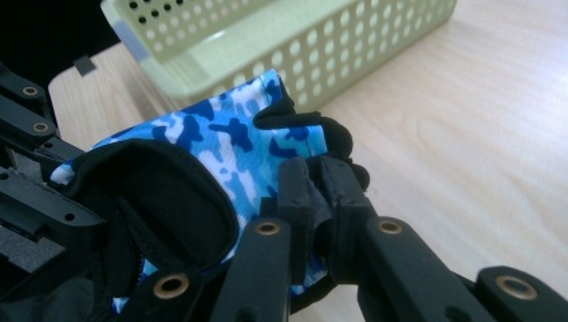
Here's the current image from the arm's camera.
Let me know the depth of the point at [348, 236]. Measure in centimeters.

About 7.4 cm.

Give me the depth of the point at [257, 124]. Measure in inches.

About 3.9 in.

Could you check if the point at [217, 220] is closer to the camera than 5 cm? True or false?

False.

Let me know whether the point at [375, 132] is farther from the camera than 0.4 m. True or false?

False.

